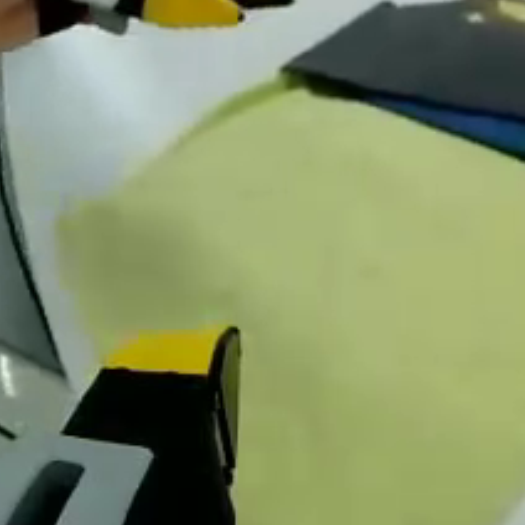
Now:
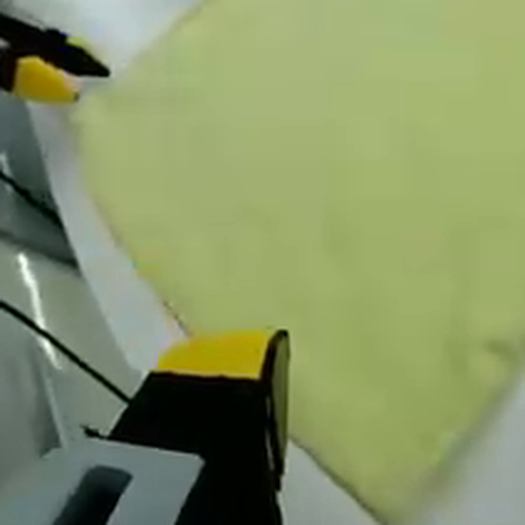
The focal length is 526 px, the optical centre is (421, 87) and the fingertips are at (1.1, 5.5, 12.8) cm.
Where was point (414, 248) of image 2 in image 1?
[384, 443]
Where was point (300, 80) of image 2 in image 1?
[287, 250]
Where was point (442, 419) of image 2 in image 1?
out of view
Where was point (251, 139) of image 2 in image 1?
[239, 304]
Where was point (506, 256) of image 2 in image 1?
[465, 461]
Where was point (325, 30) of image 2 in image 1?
[313, 197]
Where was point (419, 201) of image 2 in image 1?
[391, 399]
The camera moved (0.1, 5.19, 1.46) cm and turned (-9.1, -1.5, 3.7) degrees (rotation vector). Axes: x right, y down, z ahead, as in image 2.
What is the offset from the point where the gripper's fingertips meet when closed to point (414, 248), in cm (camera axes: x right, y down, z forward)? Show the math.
Same point in image 1: (384, 443)
Lens distortion: too large to triangulate
Depth ≈ 16.4 cm
Right of the camera ≈ -0.2 cm
Down from the camera ≈ 5.2 cm
From the fingertips = (right, down, depth) − fingertips = (-0.2, 5.2, 16.4) − (1.1, 5.5, 12.8) = (-1.3, -0.3, 3.6) cm
Between the fingers? no
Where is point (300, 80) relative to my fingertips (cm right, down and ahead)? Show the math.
Same point in image 1: (287, 250)
Lens distortion: too large to triangulate
Depth ≈ 26.0 cm
Right of the camera = (x − centre x) × depth ÷ focal length = (300 − 421) × 26.0 ÷ 526 = -6.0 cm
Down from the camera = (y − centre y) × depth ÷ focal length = (80 − 87) × 26.0 ÷ 526 = -0.3 cm
From the fingertips = (right, down, depth) − fingertips = (-6.0, -0.3, 26.0) − (1.1, 5.5, 12.8) = (-7.1, -5.8, 13.2) cm
Between the fingers? no
